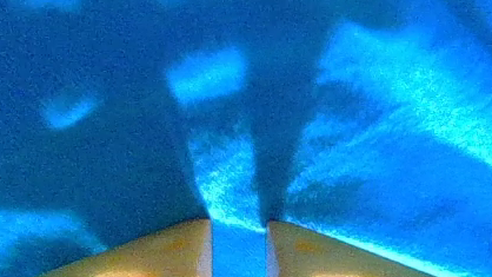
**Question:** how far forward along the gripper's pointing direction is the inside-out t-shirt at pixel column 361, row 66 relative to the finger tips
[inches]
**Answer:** 0.2 inches

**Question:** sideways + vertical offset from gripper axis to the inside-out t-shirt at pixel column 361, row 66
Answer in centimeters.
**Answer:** Right by 2.2 centimeters / up by 3.8 centimeters

